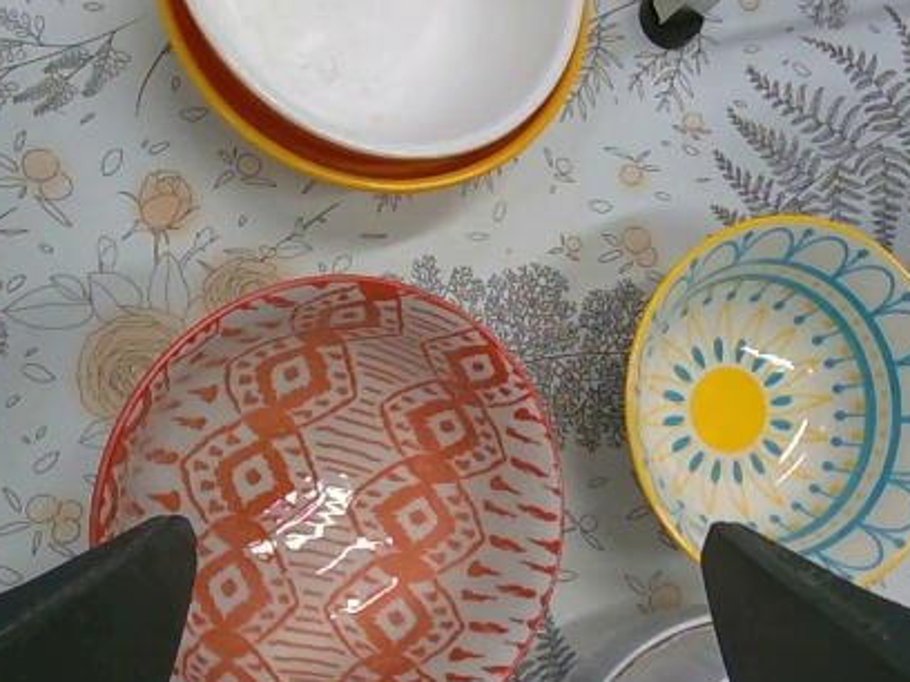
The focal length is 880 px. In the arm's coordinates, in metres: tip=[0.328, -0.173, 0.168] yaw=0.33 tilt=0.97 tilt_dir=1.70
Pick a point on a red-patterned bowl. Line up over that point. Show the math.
Red-patterned bowl: at (351, 442)
Where the gripper would land: (350, 520)
Gap right in the image ≈ 0.000 m
Gap up in the image ≈ 0.022 m
Image right, in the arm's axes = (cos(yaw), sin(yaw)) = (cos(0.33), sin(0.33)) = (0.946, 0.324)
Image up, in the arm's axes = (-sin(yaw), cos(yaw)) = (-0.324, 0.946)
Move = gap right × image right + gap up × image up = 0.000 × (0.946, 0.324) + 0.022 × (-0.324, 0.946) = (-0.007, 0.021) m
Goal = tip + move = (0.328, -0.173) + (-0.007, 0.021) = (0.321, -0.152) m
Length of the move = √((-0.007)² + 0.021²) = 0.022 m
Lined up already (within 0.02 m)? 0.022 ≥ 0.02, so no
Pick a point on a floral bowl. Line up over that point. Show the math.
Floral bowl: at (792, 382)
Where the gripper would land: (350, 520)
Gap right in the image ≈ 0.167 m
Gap up in the image ≈ 0.049 m
Image right, in the arm's axes = (cos(yaw), sin(yaw)) = (cos(0.33), sin(0.33)) = (0.946, 0.324)
Image up, in the arm's axes = (-sin(yaw), cos(yaw)) = (-0.324, 0.946)
Move = gap right × image right + gap up × image up = 0.167 × (0.946, 0.324) + 0.049 × (-0.324, 0.946) = (0.142, 0.100) m
Goal = tip + move = (0.328, -0.173) + (0.142, 0.100) = (0.470, -0.073) m
Length of the move = √(0.142² + 0.100²) = 0.174 m
Lined up already (within 0.02 m)? 0.174 ≥ 0.02, so no
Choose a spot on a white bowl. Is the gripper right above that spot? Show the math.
White bowl: at (407, 23)
Where the gripper would land: (350, 520)
Gap right in the image ≈ 0.018 m
Gap up in the image ≈ 0.158 m
Image right, in the arm's axes = (cos(yaw), sin(yaw)) = (cos(0.33), sin(0.33)) = (0.946, 0.324)
Image up, in the arm's axes = (-sin(yaw), cos(yaw)) = (-0.324, 0.946)
Move = gap right × image right + gap up × image up = 0.018 × (0.946, 0.324) + 0.158 × (-0.324, 0.946) = (-0.034, 0.155) m
Goal = tip + move = (0.328, -0.173) + (-0.034, 0.155) = (0.294, -0.018) m
Length of the move = √((-0.034)² + 0.155²) = 0.159 m
Lined up (within 0.02 m)? 0.159 ≥ 0.02, so no
